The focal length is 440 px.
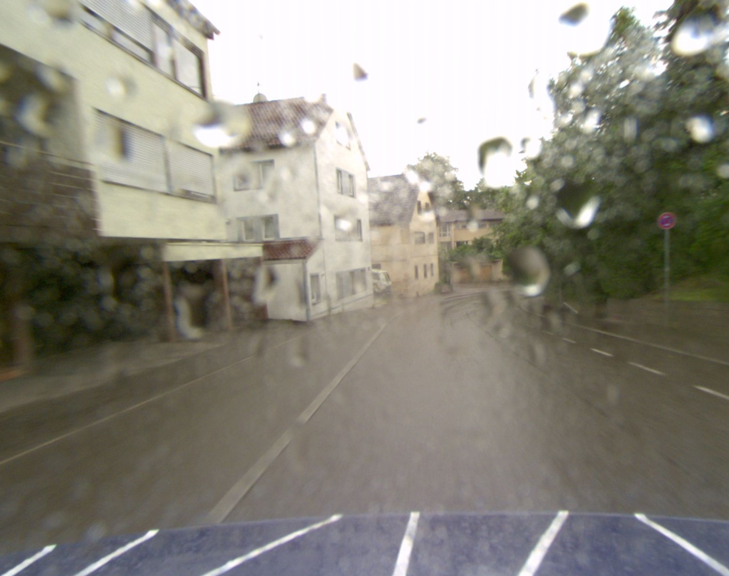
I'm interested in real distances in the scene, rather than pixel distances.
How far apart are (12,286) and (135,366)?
2.86m

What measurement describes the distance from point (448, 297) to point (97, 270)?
1147 inches

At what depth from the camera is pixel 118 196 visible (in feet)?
29.0

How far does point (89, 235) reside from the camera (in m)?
7.94

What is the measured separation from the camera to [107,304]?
13.7 meters

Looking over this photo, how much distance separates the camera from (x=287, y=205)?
70.3ft

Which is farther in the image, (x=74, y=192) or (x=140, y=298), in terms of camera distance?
(x=140, y=298)

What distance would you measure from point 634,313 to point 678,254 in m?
2.20

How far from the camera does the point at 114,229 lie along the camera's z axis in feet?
28.5

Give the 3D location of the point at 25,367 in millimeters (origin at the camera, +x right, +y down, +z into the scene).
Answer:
(-6134, 1468, 8888)

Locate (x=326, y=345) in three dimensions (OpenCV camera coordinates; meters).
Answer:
(-0.98, 1.64, 12.65)

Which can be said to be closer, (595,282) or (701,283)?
(701,283)

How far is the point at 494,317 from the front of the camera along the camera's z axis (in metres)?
19.3

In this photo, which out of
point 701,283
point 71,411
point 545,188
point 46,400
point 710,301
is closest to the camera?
point 71,411

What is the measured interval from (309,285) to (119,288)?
717cm

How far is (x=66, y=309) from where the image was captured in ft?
40.4

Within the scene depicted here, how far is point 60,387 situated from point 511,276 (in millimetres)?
59744

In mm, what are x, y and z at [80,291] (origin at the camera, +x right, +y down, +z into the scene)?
(-7462, 99, 12729)

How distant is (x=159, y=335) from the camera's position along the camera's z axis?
13.0 m

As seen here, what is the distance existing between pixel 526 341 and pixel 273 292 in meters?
11.6

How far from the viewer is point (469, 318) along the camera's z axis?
19.0m

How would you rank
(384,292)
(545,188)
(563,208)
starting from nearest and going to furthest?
(563,208), (545,188), (384,292)

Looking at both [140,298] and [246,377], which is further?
[140,298]
